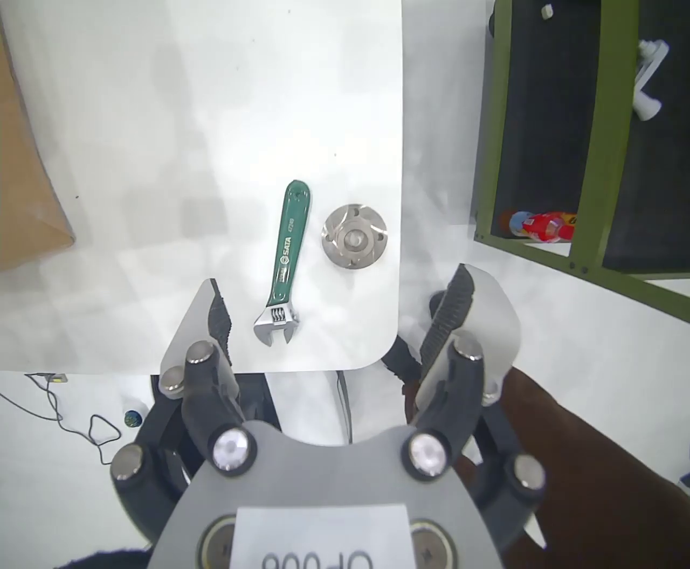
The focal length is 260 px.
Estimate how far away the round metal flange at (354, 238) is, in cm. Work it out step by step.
Physical size ≈ 5.5 cm
Edges: (354, 203), (354, 268)
Apparent size = 268 - 203 = 65 px
Depth = focal length * physical size / apparent size = 260 * 5.5 / 65 = 22.0 cm
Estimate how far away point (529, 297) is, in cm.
84.3
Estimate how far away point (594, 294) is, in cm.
84.0
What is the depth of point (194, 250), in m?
0.239
